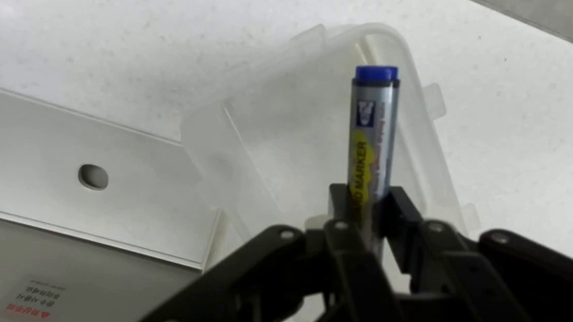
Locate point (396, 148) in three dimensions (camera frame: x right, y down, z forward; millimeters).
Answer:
(80, -9, 274)

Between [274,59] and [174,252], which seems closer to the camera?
[274,59]

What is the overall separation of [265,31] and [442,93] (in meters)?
0.126

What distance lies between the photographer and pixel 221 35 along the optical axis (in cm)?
24.6

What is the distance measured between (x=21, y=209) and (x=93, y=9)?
152 mm

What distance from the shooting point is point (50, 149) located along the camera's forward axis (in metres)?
0.260

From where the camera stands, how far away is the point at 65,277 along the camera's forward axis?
0.258 m

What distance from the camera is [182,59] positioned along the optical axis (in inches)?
9.95

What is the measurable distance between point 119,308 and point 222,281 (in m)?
0.191

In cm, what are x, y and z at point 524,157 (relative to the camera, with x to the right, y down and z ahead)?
(17.6, -0.2, 27.5)

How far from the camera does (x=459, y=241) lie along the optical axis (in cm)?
11.7

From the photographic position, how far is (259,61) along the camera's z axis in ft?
0.827

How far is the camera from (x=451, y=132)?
269 millimetres

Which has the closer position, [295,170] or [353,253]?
[353,253]

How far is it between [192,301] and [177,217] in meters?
0.199

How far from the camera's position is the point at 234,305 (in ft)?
0.299

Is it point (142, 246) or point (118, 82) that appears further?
point (142, 246)

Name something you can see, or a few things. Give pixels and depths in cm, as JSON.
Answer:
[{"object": "marker", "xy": [373, 131], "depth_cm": 14.5}]
